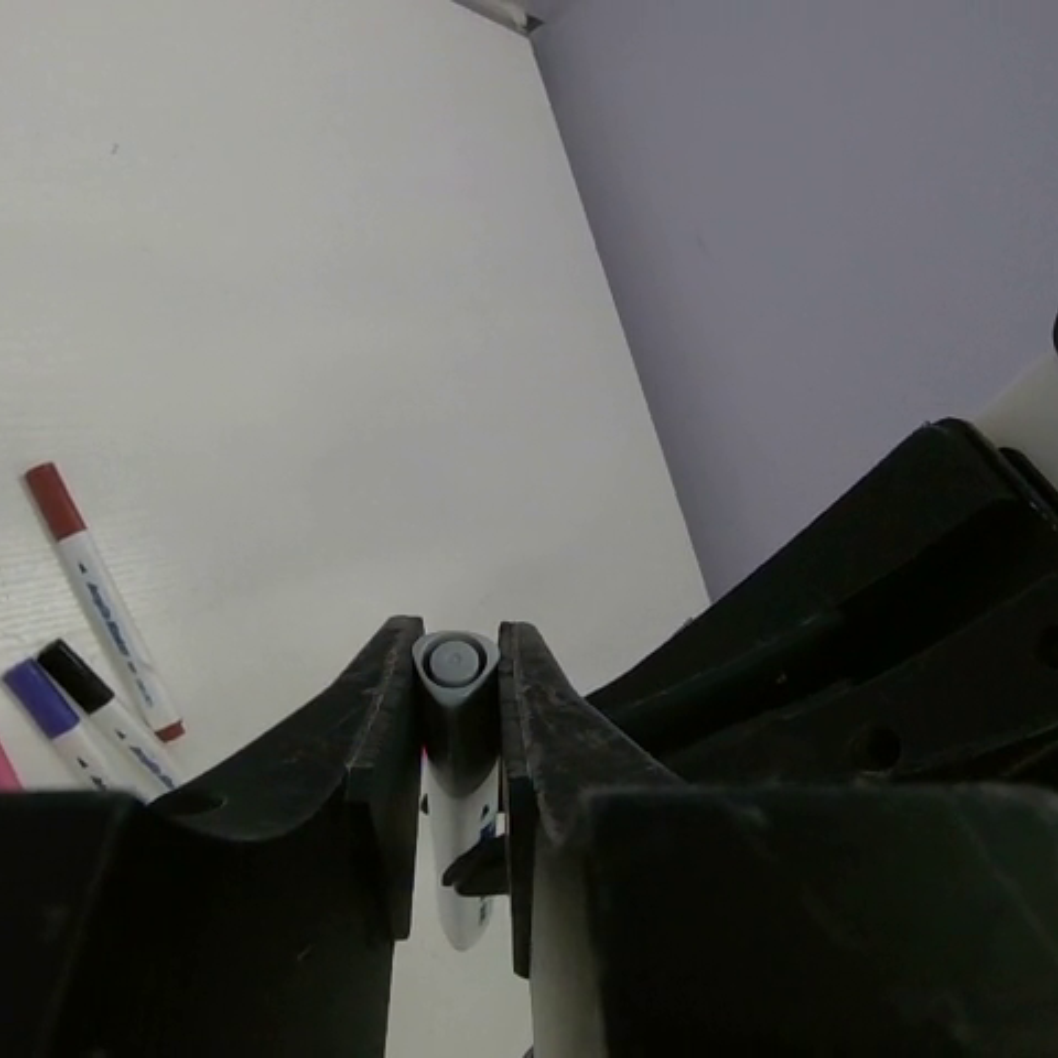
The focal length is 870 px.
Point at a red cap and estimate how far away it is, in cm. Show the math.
Location: (45, 483)
Edge pixels: (36, 465), (71, 534)
Apparent size = sqrt((71 - 36)^2 + (534 - 465)^2) = 77 px
Actual size ≈ 3.0 cm
Depth = focal length * actual size / apparent size = 870 * 3.0 / 77 = 33.9 cm
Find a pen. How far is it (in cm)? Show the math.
Location: (89, 578)
Edge pixels: (35, 469), (172, 740)
Apparent size = sqrt((172 - 35)^2 + (740 - 469)^2) = 304 px
Actual size ≈ 12.2 cm
Depth = focal length * actual size / apparent size = 870 * 12.2 / 304 = 34.9 cm
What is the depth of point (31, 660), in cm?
31.9
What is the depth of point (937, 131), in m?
0.636
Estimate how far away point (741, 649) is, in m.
0.163
